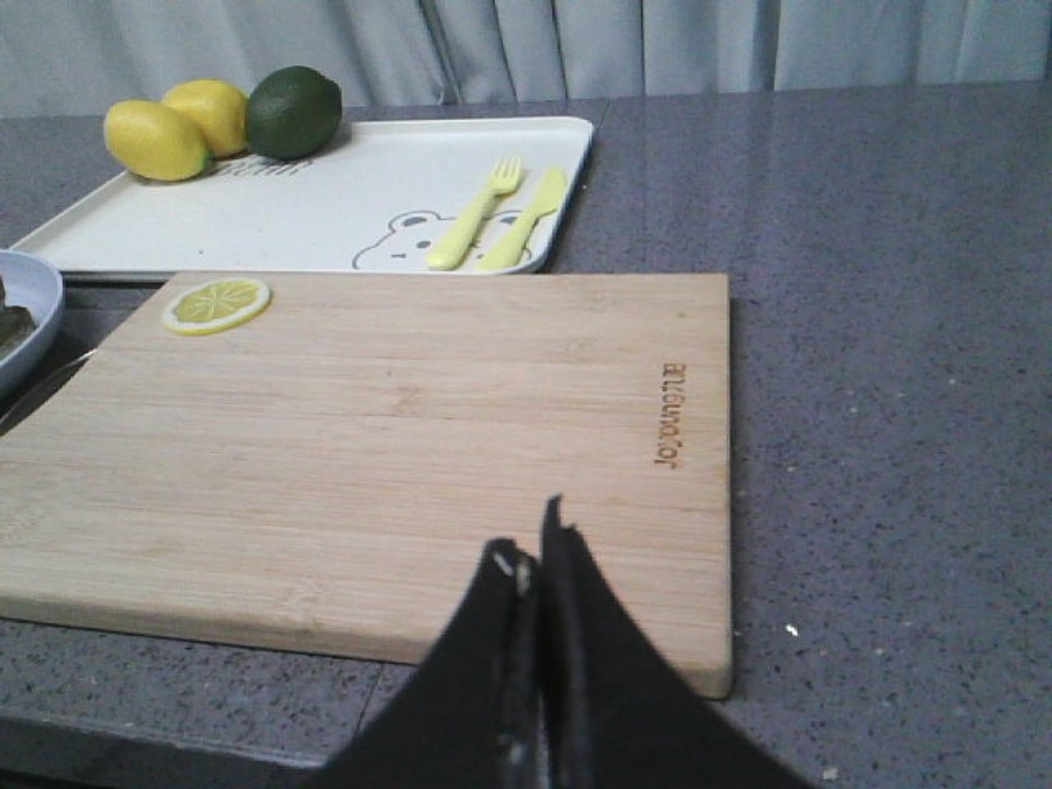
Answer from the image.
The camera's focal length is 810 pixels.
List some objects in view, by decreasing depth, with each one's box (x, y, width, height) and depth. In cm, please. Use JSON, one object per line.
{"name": "yellow lemon", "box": [161, 79, 87, 79], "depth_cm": 67.0}
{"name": "yellow lemon", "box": [104, 100, 105, 81], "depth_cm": 63.6}
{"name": "white tray", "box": [13, 117, 580, 164], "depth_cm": 60.5}
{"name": "yellow plastic fork", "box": [426, 156, 97, 114], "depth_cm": 59.3}
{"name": "yellow plastic knife", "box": [475, 168, 92, 103], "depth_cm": 56.6}
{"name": "lemon slice", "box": [161, 278, 110, 57], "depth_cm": 45.4}
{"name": "wooden cutting board", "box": [0, 275, 731, 422], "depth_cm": 33.6}

